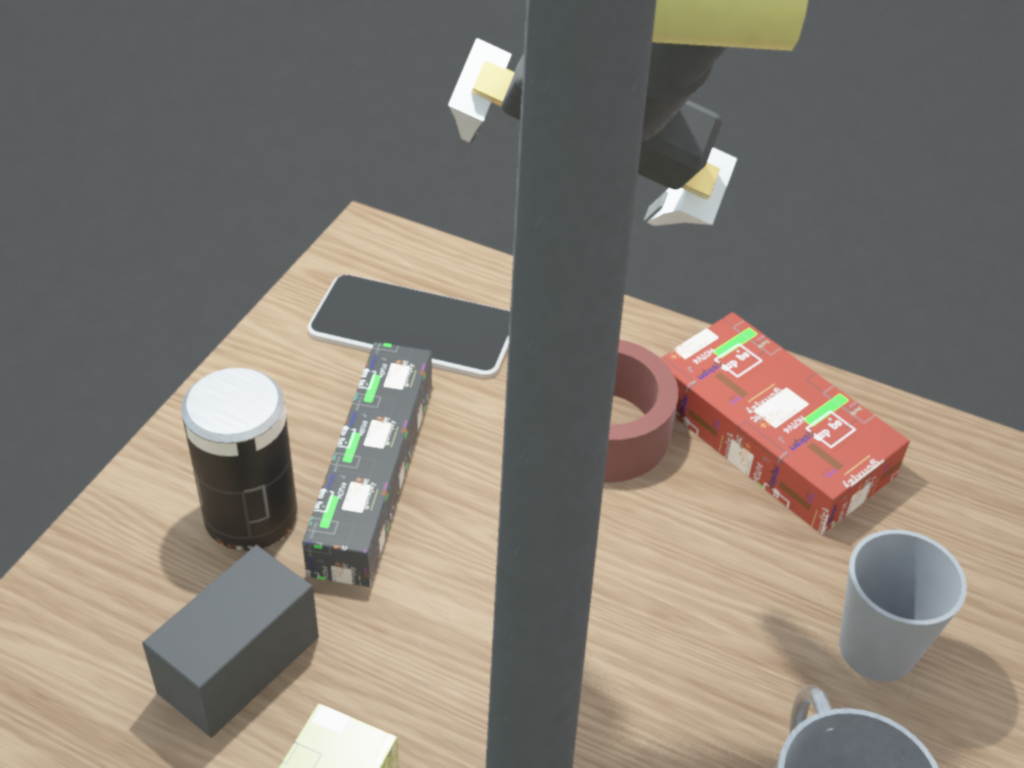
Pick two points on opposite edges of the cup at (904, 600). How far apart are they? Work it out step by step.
Actual size ≈ 9.7 cm
Endpoints: (893, 680), (914, 533)
Size in pixels = √((914 - 893)² + (680 - 533)²) = 148 px
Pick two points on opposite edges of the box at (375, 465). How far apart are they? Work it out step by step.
Actual size ≈ 5.2 cm
Endpoints: (334, 453), (404, 474)
Size in pixels = √((404 - 334)² + (474 - 453)²) = 73 px
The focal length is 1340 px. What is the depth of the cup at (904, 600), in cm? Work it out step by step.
Distance from the camera = focal length · actual size / size in pixels = 1340 · 9.7 / 148 = 87.8 cm
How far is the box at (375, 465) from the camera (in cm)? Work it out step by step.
Distance from the camera = focal length · actual size / size in pixels = 1340 · 5.2 / 73 = 95.5 cm
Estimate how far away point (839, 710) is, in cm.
74.8
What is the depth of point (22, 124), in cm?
275.3
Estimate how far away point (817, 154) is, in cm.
278.4
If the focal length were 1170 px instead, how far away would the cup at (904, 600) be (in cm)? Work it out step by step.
Distance from the camera = focal length · actual size / size in pixels = 1170 · 9.7 / 148 = 76.7 cm
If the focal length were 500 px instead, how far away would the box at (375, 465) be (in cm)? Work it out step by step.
Distance from the camera = focal length · actual size / size in pixels = 500 · 5.2 / 73 = 35.6 cm
